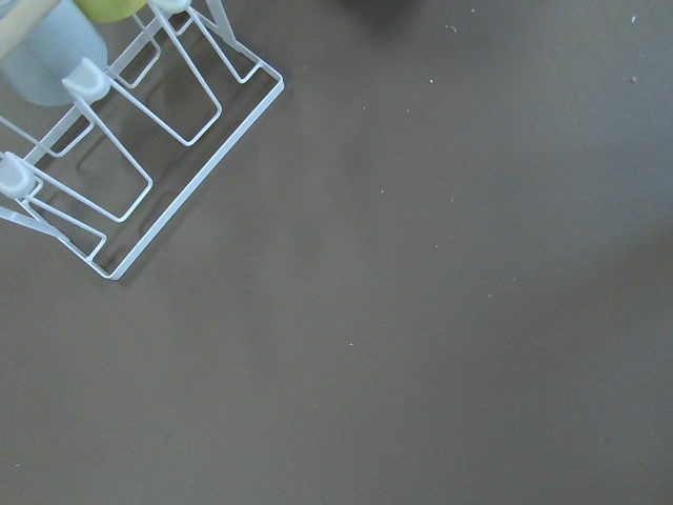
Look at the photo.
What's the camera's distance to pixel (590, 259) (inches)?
Roughly 16.1 in.
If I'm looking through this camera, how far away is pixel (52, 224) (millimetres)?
Roughly 422 mm.
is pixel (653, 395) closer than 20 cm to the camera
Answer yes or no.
No.
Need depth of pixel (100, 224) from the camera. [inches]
Roughly 16.6 in.
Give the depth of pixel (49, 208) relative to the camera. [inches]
Roughly 13.2 in.
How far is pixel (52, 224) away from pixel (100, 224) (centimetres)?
Roughly 4.2 cm.
